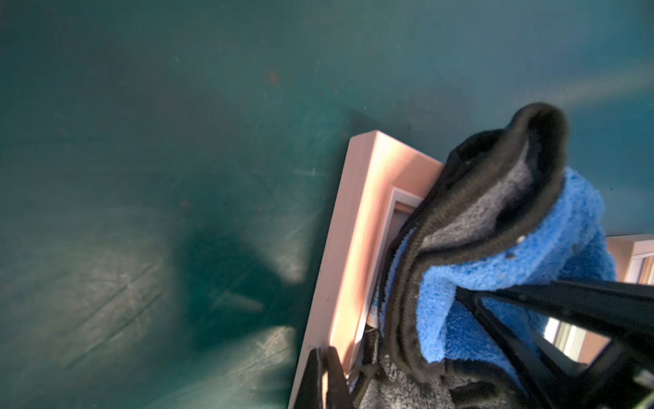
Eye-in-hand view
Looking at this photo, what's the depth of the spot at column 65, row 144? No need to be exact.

6cm

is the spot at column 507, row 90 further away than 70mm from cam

Yes

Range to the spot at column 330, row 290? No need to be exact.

9cm

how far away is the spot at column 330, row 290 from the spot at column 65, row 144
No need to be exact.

9cm

